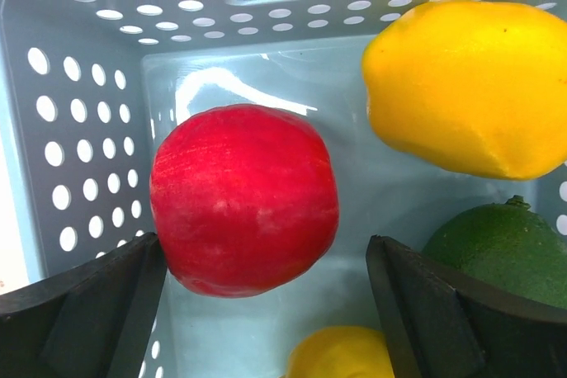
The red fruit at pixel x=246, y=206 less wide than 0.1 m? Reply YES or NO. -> YES
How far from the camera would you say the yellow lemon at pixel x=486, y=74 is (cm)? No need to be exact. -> 11 cm
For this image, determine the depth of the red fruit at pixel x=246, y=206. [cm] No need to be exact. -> 11 cm
